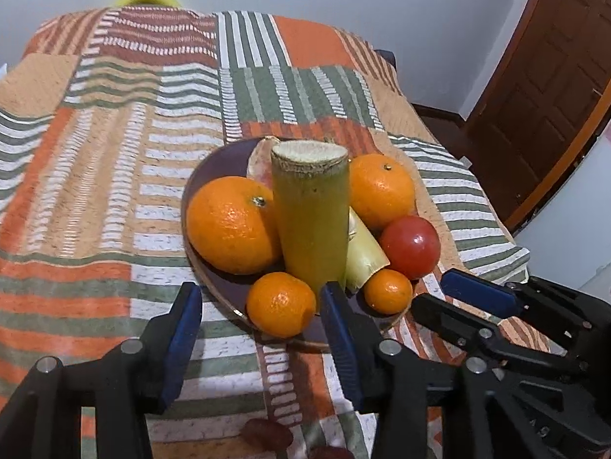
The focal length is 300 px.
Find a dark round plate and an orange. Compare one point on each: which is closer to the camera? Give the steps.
Dark round plate: at (227, 161), depth ~ 24.3 cm
Orange: at (230, 216), depth ~ 16.4 cm
Depths: 16.4 < 24.3
Closer: orange
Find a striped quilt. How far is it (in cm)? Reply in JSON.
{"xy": [34, 236], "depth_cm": 17.1}
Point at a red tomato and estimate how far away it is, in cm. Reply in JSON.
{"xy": [409, 240], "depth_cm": 19.3}
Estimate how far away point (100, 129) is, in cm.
26.2
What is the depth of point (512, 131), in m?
1.389
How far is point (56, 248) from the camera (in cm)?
17.3
